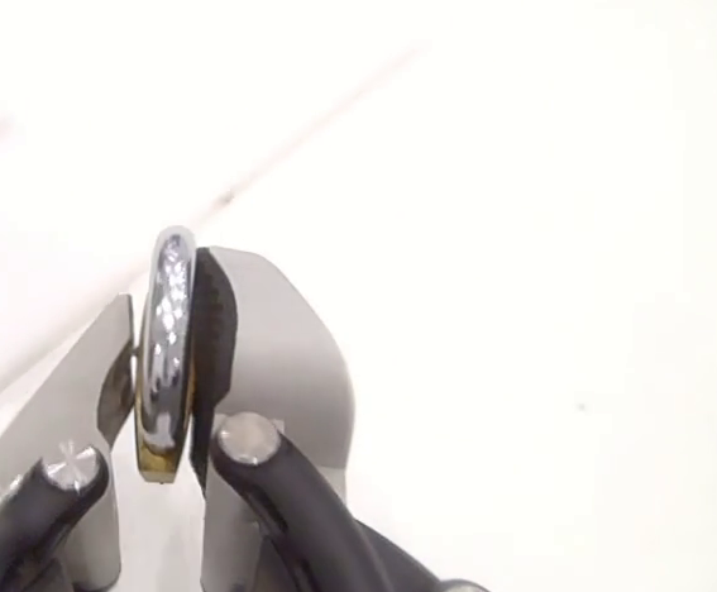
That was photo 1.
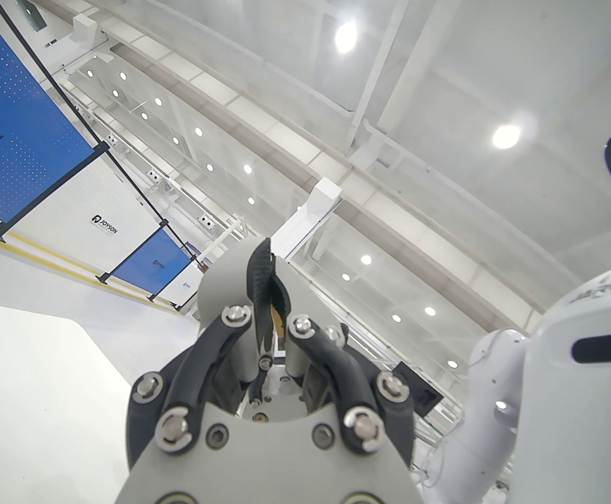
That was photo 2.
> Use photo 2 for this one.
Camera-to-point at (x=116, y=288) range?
2816mm, roughly.
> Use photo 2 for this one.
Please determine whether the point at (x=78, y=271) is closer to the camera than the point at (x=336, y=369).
Nope.
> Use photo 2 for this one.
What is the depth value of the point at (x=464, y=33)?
2918mm, roughly.
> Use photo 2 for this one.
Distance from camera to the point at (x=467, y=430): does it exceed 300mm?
Yep.
